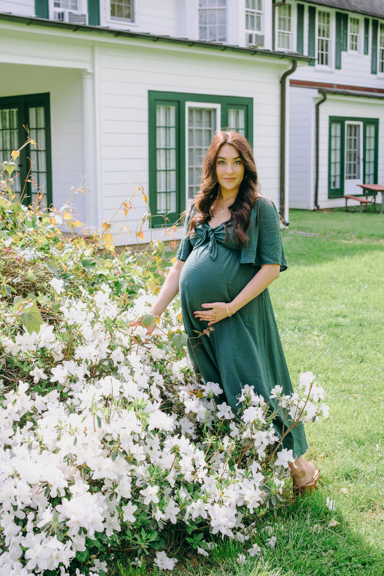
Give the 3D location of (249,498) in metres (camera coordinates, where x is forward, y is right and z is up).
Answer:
(2.41, 0.24, -0.87)

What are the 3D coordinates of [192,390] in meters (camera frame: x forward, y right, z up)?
(2.96, 0.00, -0.52)

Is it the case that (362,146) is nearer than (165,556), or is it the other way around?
(165,556)

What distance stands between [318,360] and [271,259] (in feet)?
8.07

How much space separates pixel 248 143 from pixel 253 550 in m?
1.89

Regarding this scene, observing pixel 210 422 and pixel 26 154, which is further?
pixel 26 154

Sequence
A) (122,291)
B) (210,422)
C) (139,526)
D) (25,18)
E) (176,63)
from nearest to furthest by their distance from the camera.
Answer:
(139,526) → (210,422) → (122,291) → (25,18) → (176,63)

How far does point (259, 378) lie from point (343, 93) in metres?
16.0

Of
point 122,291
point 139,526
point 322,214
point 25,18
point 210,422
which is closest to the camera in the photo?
point 139,526

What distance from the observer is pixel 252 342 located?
110 inches

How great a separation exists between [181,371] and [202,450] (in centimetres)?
46

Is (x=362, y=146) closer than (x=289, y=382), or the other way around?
(x=289, y=382)

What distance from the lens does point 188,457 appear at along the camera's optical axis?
2410 millimetres

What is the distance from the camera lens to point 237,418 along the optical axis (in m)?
2.79

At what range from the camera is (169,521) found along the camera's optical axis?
2.54 meters

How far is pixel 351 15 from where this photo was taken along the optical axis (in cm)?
1967

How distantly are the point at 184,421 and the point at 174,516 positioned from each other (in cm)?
62

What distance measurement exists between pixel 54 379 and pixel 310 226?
11.9 meters

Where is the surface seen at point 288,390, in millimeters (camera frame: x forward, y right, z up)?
(3020, 499, -526)

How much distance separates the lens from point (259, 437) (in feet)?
8.53

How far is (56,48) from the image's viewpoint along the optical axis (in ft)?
28.4

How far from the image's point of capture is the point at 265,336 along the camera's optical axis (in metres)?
2.94

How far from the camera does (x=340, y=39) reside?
1922cm
